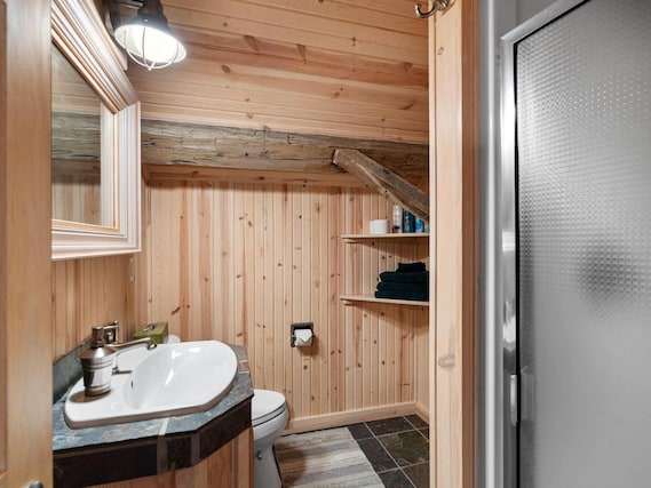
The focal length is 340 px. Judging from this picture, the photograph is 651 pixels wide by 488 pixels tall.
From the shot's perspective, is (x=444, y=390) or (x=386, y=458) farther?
(x=386, y=458)

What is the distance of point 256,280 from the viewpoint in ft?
7.93

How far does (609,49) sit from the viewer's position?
0.59m

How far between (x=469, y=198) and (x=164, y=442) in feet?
3.08

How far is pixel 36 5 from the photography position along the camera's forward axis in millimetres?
579

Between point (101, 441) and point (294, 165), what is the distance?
161 centimetres

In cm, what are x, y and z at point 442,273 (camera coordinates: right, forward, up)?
(29, 85, -7)

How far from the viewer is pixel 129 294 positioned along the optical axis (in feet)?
6.24

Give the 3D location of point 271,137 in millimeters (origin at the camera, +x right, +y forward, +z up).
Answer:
(-311, 1956, 612)

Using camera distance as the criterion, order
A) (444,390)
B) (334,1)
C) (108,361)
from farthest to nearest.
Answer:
(334,1)
(108,361)
(444,390)

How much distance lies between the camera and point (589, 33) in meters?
0.62

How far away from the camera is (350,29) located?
5.30ft

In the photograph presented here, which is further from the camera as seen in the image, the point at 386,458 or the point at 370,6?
the point at 386,458

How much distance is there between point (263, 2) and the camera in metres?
1.46

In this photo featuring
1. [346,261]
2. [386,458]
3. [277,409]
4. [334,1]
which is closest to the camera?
[334,1]

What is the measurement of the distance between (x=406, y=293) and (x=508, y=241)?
1660 millimetres

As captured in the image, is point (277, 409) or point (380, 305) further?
point (380, 305)

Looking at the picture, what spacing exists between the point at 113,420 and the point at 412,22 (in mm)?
1963

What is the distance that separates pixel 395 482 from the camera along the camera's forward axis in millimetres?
1948

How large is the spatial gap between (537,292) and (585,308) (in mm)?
89

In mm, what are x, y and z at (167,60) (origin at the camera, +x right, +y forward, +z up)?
(-600, 1285, 699)

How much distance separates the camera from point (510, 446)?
0.75m

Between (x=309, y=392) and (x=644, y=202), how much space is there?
7.90ft
